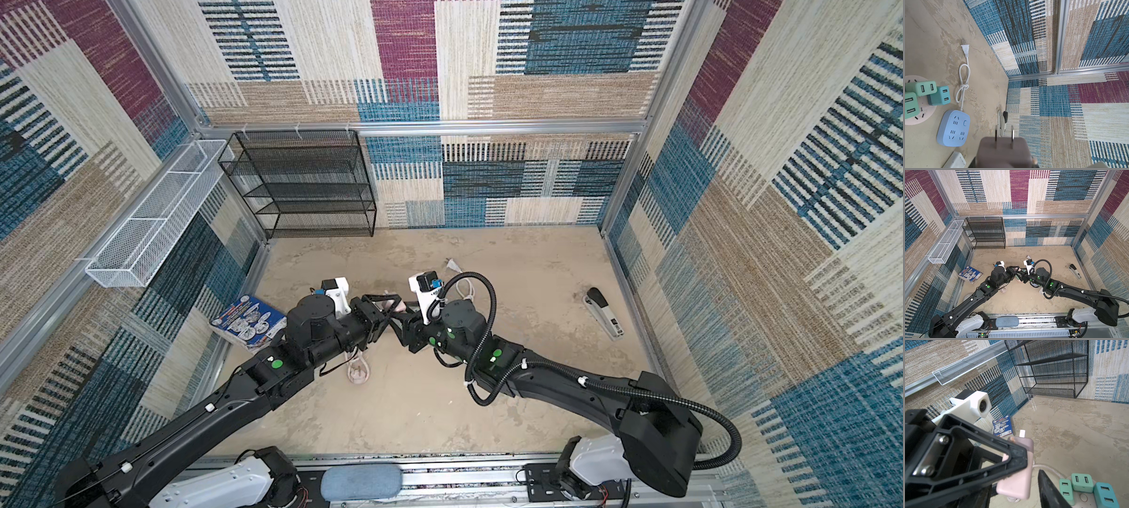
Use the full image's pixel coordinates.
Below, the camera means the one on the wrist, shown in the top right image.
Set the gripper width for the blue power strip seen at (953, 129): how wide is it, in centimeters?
Probably around 9.9 cm.
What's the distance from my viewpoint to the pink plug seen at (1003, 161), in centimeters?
About 7.5 cm.
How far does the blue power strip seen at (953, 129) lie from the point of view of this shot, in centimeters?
31.7 cm, roughly.
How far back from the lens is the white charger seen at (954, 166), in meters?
Its depth is about 0.313 m.
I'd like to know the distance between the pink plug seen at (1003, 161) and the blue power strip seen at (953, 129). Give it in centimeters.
Around 29.1 cm.
